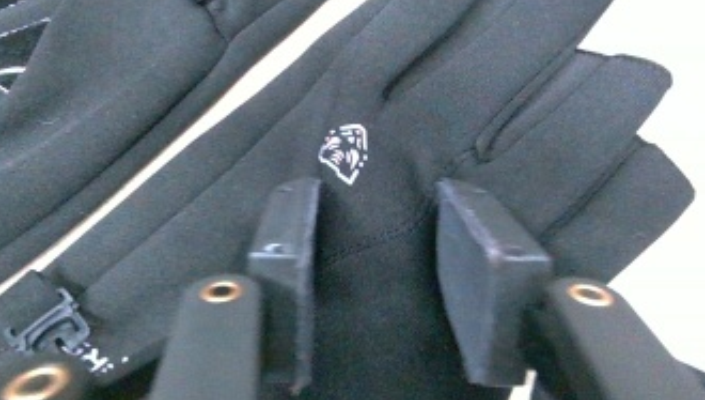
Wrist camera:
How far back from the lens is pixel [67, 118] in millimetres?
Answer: Pixel [67, 118] sits 119 millimeters from the camera.
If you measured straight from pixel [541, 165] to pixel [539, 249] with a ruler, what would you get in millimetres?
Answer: The vector from pixel [541, 165] to pixel [539, 249] has a length of 30 millimeters.
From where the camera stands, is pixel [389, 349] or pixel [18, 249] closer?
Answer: Between pixel [389, 349] and pixel [18, 249], the one that comes first in depth is pixel [389, 349].
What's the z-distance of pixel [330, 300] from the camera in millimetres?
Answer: In this image, the depth of pixel [330, 300] is roughly 85 millimeters.
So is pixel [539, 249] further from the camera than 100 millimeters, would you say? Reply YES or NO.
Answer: NO
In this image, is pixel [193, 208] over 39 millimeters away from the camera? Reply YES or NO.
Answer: YES
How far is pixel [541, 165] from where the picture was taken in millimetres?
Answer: Along the camera's viewing axis, pixel [541, 165] is 93 millimeters out.
